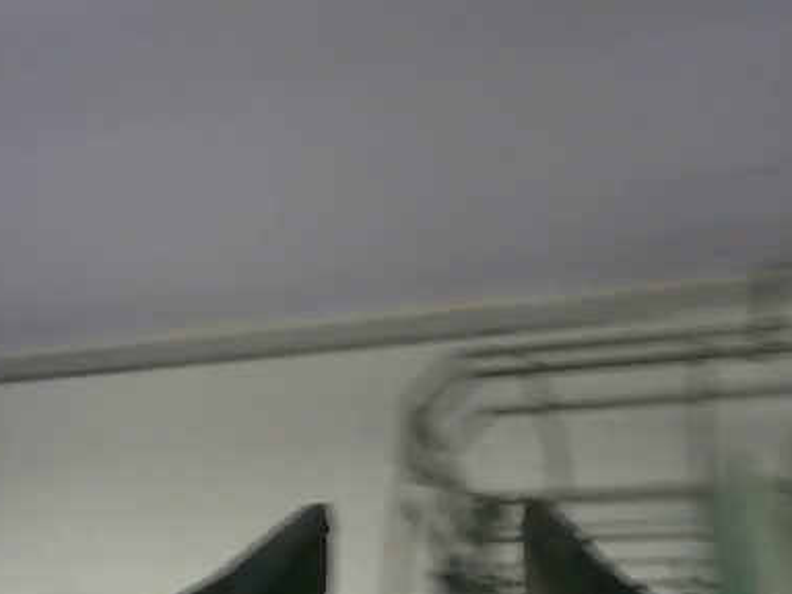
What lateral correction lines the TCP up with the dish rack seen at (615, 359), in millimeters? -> Right 120mm.
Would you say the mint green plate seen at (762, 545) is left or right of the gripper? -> Right.
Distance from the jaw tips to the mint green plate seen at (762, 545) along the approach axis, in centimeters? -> 17.0cm.
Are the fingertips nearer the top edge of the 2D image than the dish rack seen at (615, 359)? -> No.
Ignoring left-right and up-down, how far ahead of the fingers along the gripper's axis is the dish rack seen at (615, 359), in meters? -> 0.314m.
